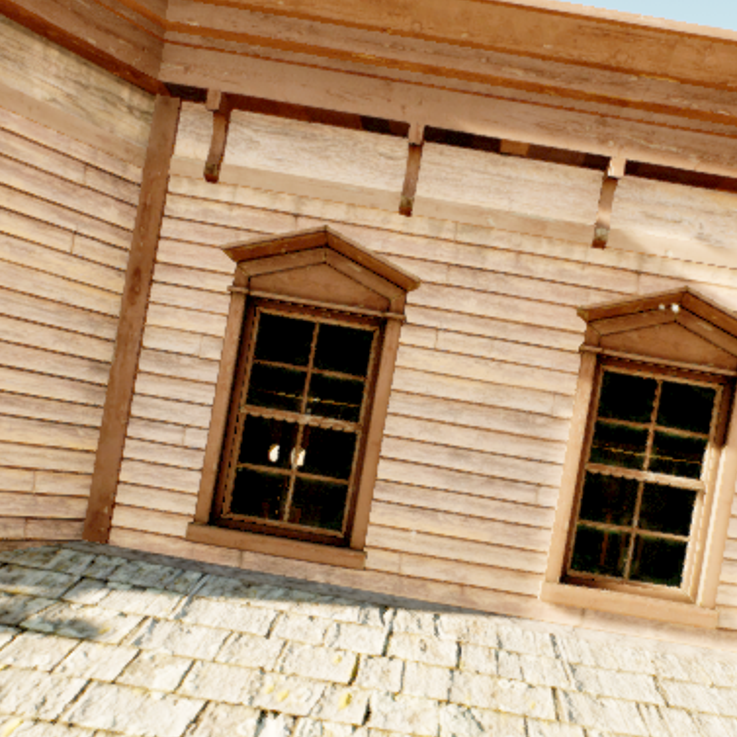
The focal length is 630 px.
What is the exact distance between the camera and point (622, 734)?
302 cm

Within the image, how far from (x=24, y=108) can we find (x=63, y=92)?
0.29 meters

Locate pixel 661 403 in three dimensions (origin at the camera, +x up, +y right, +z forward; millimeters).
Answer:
(-273, 2247, 4578)

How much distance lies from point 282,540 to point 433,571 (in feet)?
3.60

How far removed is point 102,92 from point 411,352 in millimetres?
2720

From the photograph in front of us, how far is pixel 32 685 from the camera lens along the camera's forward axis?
118 inches

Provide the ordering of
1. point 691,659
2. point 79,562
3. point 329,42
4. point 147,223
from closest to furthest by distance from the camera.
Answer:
point 691,659, point 79,562, point 329,42, point 147,223

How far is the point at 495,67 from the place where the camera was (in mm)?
4415

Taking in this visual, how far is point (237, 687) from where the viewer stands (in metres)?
3.13

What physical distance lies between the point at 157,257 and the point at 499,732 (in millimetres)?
3908

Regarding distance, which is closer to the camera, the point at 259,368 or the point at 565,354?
the point at 565,354

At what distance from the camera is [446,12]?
4360 mm

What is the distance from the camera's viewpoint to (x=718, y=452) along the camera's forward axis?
426 centimetres

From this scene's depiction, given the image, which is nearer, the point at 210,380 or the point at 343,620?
the point at 343,620

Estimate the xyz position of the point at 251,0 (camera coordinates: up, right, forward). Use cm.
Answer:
(233, -72, 458)

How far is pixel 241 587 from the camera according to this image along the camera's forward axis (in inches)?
164

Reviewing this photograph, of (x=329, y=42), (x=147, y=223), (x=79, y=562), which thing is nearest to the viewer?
(x=79, y=562)

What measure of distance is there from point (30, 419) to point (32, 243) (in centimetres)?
115

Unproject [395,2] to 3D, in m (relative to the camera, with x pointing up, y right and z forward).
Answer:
(2.29, 0.21, 4.40)

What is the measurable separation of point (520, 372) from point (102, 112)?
11.1 ft

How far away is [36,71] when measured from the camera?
4556mm

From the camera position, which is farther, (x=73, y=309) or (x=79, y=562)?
(x=73, y=309)

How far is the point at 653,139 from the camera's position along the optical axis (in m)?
4.38
